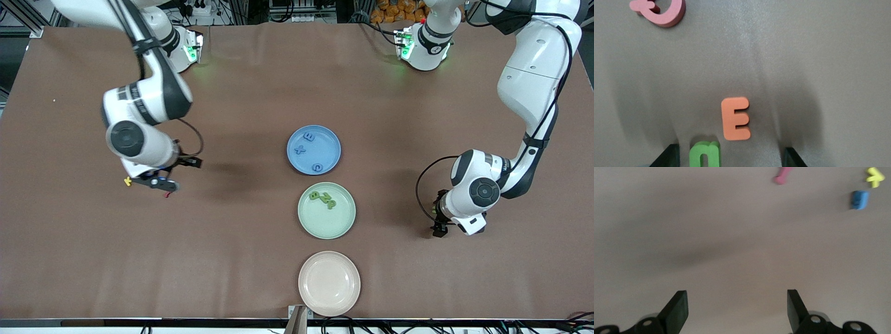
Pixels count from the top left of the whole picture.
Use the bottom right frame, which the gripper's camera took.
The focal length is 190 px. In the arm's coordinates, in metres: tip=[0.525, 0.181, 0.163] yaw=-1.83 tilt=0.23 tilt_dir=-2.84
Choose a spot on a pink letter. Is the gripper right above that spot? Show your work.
Pink letter: pixel (783, 173)
Where the gripper would land: (730, 228)
Offset right in the image ≈ 0.087 m
Offset up in the image ≈ 0.089 m
Image right, in the arm's axes = (cos(yaw), sin(yaw)) = (cos(-1.83), sin(-1.83)) = (-0.256, -0.967)
Image up, in the arm's axes = (-sin(yaw), cos(yaw)) = (0.967, -0.256)
Move = offset right × image right + offset up × image up = 0.087 × (-0.256, -0.967) + 0.089 × (0.967, -0.256) = (0.064, -0.107) m
New position = tip + move = (0.525, 0.181) + (0.064, -0.107) = (0.589, 0.074) m
Distance to move = √(0.064² + (-0.107)²) = 0.125 m
Lined up (within 0.02 m)? 0.125 ≥ 0.02, so no
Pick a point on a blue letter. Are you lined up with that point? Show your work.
Blue letter: pixel (860, 199)
Where the gripper would land: (730, 228)
Offset right in the image ≈ 0.225 m
Offset up in the image ≈ 0.043 m
Image right, in the arm's axes = (cos(yaw), sin(yaw)) = (cos(-1.83), sin(-1.83)) = (-0.256, -0.967)
Image up, in the arm's axes = (-sin(yaw), cos(yaw)) = (0.967, -0.256)
Move = offset right × image right + offset up × image up = 0.225 × (-0.256, -0.967) + 0.043 × (0.967, -0.256) = (-0.016, -0.229) m
New position = tip + move = (0.525, 0.181) + (-0.016, -0.229) = (0.509, -0.048) m
Distance to move = √((-0.016)² + (-0.229)²) = 0.230 m
Lined up (within 0.02 m)? 0.230 ≥ 0.02, so no
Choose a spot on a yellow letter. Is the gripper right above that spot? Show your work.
Yellow letter: pixel (875, 177)
Where the gripper would land: (730, 228)
Offset right in the image ≈ 0.252 m
Offset up in the image ≈ 0.080 m
Image right, in the arm's axes = (cos(yaw), sin(yaw)) = (cos(-1.83), sin(-1.83)) = (-0.256, -0.967)
Image up, in the arm's axes = (-sin(yaw), cos(yaw)) = (0.967, -0.256)
Move = offset right × image right + offset up × image up = 0.252 × (-0.256, -0.967) + 0.080 × (0.967, -0.256) = (0.013, -0.264) m
New position = tip + move = (0.525, 0.181) + (0.013, -0.264) = (0.538, -0.083) m
Distance to move = √(0.013² + (-0.264)²) = 0.264 m
Lined up (within 0.02 m)? 0.264 ≥ 0.02, so no
